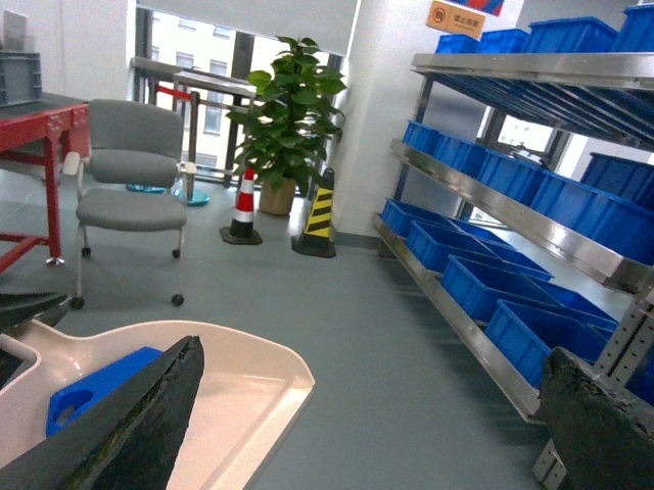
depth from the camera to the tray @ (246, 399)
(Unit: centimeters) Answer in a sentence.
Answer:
Relative to the camera, the tray @ (246, 399) sits at a depth of 35.3 cm.
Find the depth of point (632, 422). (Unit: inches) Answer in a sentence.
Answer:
The distance from the camera to point (632, 422) is 2.8 in.
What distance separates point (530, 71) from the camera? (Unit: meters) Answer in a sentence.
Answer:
The distance from the camera to point (530, 71) is 1.615 m.
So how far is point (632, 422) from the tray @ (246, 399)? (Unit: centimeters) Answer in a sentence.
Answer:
The tray @ (246, 399) lies at a distance from point (632, 422) of about 32.3 cm.
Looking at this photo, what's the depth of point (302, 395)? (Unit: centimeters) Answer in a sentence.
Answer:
The distance from the camera to point (302, 395) is 34.6 cm.
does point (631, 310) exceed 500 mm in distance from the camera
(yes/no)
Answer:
Yes.
